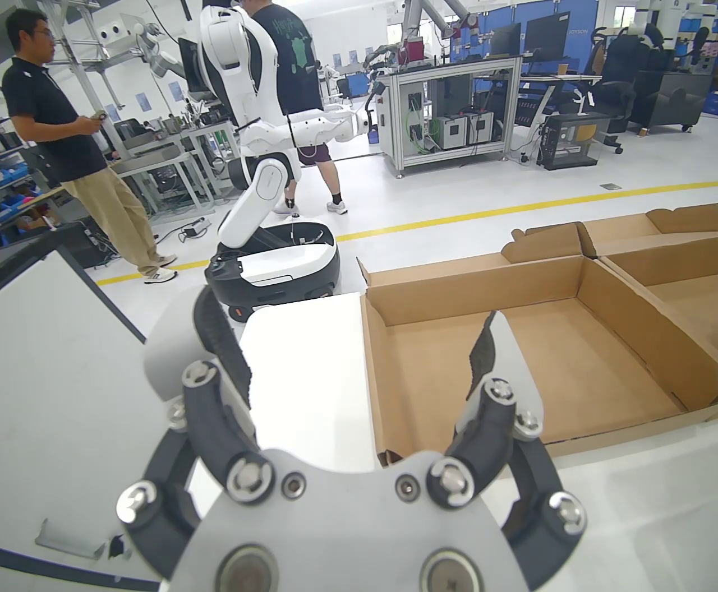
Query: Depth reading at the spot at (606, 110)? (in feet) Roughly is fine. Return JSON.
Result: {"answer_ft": 8}
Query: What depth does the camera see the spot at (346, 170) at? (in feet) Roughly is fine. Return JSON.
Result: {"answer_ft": 12}
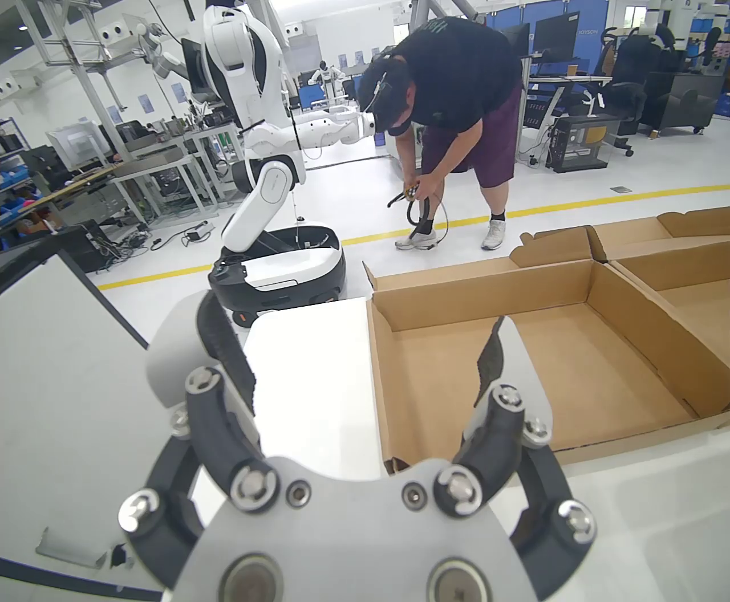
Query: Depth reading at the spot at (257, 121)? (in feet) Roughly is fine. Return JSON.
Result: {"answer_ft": 3}
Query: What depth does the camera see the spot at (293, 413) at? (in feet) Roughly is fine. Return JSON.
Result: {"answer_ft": 1}
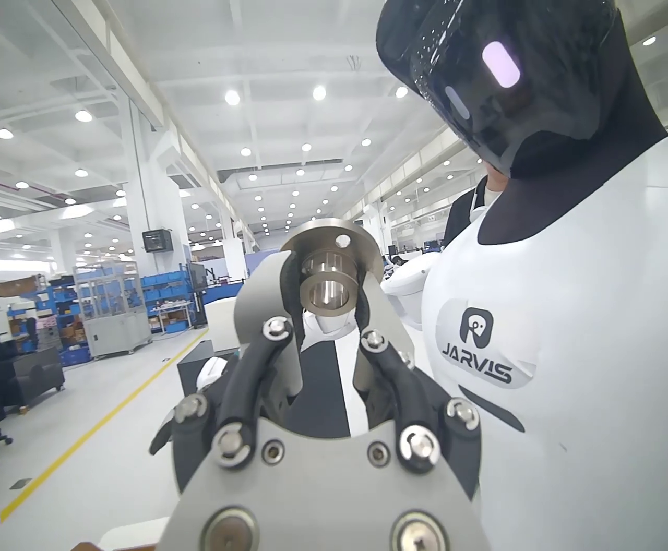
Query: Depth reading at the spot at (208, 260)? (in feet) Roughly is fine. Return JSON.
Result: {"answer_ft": 26}
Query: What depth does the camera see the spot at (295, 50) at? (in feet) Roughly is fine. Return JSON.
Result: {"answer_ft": 14}
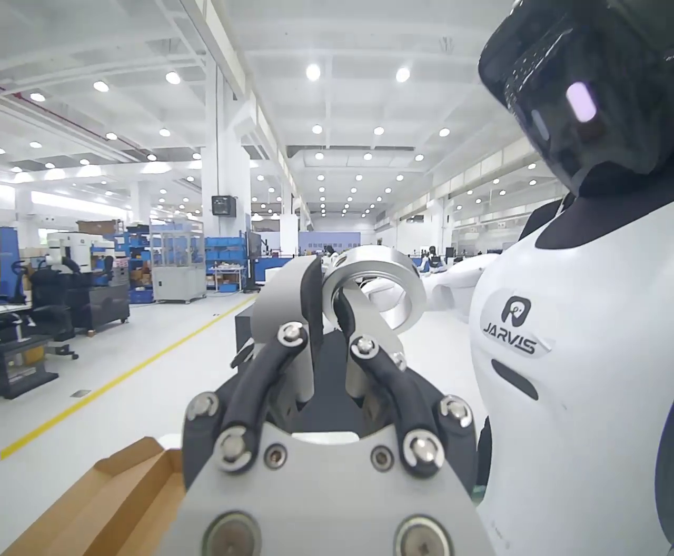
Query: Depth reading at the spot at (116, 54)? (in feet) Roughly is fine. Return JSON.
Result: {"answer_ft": 14}
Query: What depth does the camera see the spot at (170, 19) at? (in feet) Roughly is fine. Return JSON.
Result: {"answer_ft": 12}
